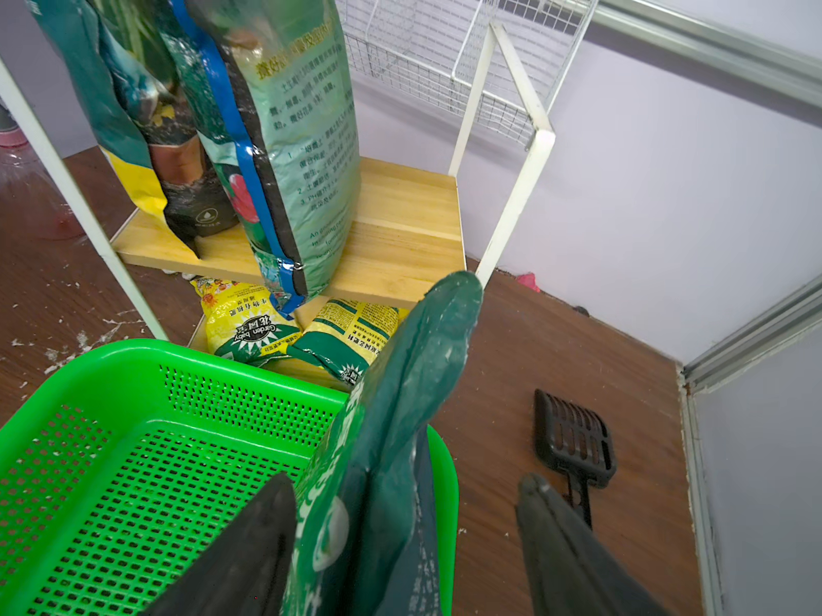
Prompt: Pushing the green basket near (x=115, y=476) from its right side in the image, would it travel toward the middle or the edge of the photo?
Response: the edge

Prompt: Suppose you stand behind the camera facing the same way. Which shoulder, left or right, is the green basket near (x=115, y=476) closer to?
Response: left

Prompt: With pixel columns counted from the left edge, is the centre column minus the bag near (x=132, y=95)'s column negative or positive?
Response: positive

